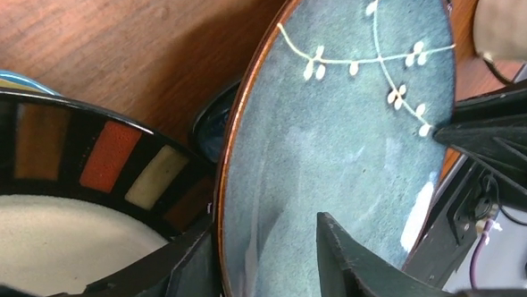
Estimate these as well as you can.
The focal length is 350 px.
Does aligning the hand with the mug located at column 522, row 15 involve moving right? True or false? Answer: true
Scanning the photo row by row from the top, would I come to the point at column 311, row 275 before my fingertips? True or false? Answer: False.
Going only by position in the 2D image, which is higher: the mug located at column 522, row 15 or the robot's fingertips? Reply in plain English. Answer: In the 2D image, the mug located at column 522, row 15 appears higher than the robot's fingertips.
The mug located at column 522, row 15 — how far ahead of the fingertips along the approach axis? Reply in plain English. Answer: Along the tool axis, the mug located at column 522, row 15 sits beyond the tool tip by 0.234 metres.
